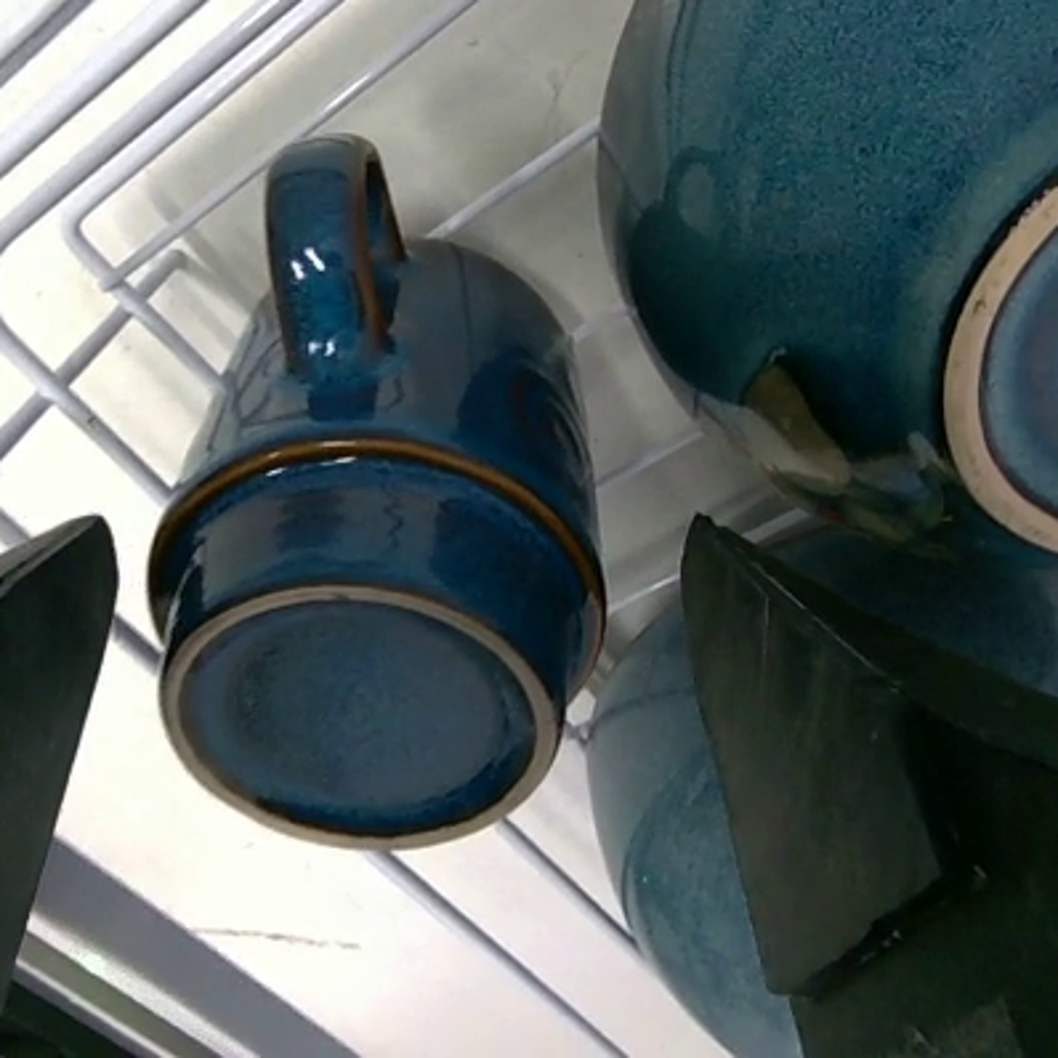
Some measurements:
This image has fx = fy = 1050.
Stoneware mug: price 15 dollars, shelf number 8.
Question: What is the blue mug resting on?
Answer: The blue mug is resting on a white wire rack.

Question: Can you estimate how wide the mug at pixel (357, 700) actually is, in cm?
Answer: approximately 5.9 centimeters

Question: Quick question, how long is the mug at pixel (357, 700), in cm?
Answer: approximately 9.7 centimeters

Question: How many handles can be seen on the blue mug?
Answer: One handle can be seen on the blue mug.

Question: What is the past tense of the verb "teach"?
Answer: The past tense of "teach" is "taught".

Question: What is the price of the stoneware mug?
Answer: The stoneware mug costs 15 dollars.

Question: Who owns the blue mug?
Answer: I can't tell from the photo who owns the mug.

